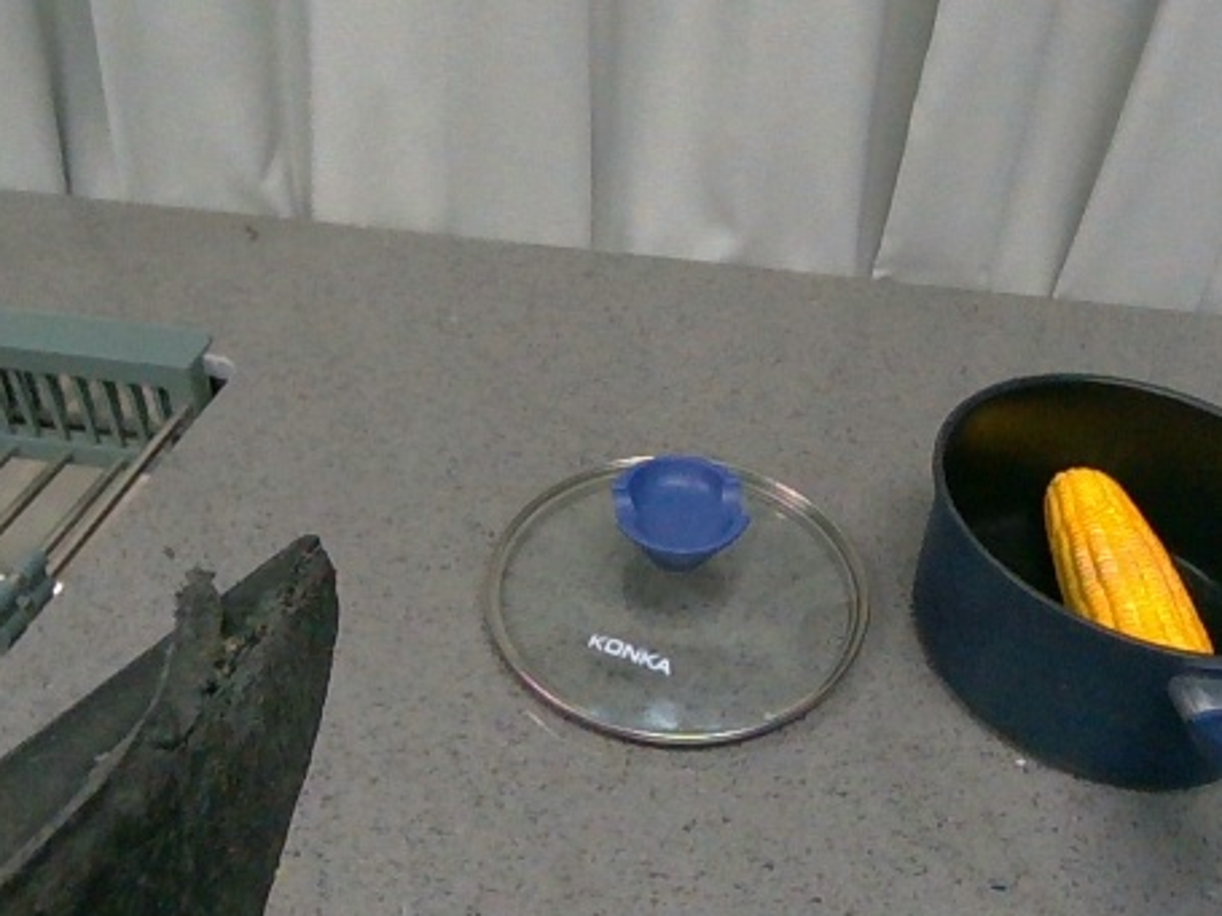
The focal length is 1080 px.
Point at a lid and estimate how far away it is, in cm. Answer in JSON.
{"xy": [656, 646], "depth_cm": 45.4}
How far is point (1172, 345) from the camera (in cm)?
69.5
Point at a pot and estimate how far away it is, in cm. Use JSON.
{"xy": [1110, 707], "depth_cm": 38.1}
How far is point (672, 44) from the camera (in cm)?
67.5
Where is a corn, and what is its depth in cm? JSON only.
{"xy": [1121, 581], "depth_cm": 41.7}
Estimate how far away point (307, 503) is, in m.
0.522
